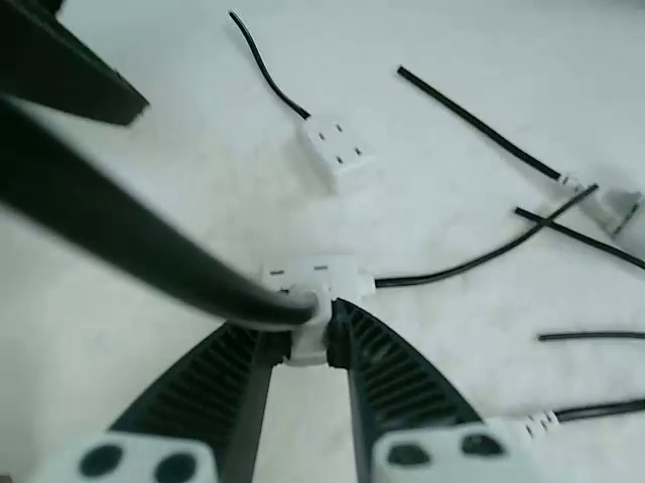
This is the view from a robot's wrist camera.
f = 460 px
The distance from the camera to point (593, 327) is 8.7 in.
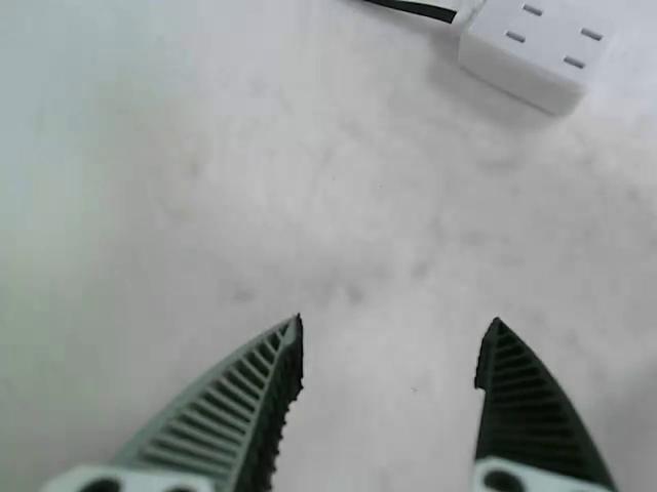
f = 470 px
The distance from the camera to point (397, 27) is 6.6 in.
